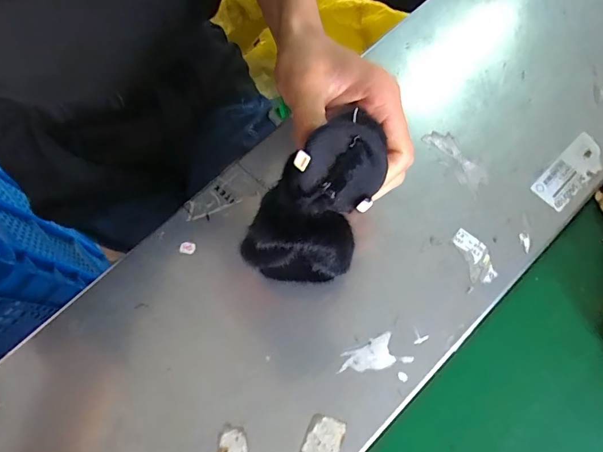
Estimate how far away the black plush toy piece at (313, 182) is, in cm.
26.1
